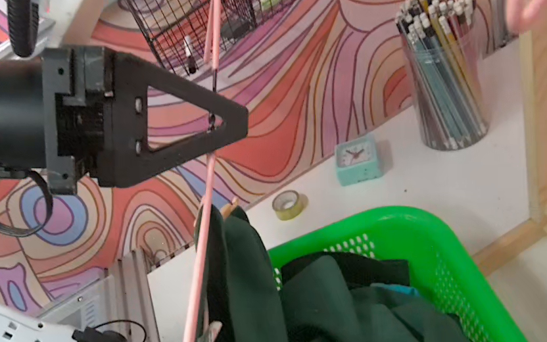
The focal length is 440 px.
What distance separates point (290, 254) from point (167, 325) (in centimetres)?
23.5

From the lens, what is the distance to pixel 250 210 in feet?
2.396

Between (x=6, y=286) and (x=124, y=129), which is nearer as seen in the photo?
(x=124, y=129)

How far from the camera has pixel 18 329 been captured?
402mm

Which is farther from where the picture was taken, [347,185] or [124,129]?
[347,185]

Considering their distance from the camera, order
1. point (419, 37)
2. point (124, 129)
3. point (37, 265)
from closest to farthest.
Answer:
point (124, 129)
point (419, 37)
point (37, 265)

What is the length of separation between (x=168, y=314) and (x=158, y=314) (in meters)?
0.018

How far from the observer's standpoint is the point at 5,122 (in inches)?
8.38

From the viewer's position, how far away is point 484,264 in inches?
19.68

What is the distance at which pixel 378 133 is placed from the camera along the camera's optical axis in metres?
0.743

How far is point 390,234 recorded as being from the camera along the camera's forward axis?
0.494m

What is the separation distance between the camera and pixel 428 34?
56.2cm

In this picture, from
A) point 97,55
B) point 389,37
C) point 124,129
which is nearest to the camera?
point 97,55

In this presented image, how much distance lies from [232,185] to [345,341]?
0.458m

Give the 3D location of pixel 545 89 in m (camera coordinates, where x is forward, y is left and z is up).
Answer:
(0.414, -0.220, 0.061)

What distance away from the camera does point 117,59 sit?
0.724 ft

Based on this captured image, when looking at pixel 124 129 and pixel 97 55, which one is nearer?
pixel 97 55

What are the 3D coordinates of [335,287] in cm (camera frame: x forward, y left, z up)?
(39.2, -5.0, -9.6)

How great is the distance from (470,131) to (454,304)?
27.5cm

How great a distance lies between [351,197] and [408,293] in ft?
0.747

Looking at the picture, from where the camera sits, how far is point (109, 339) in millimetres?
441

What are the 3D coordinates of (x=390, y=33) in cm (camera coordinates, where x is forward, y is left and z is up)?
(77.1, -18.0, 20.3)

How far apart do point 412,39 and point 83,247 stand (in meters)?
0.573
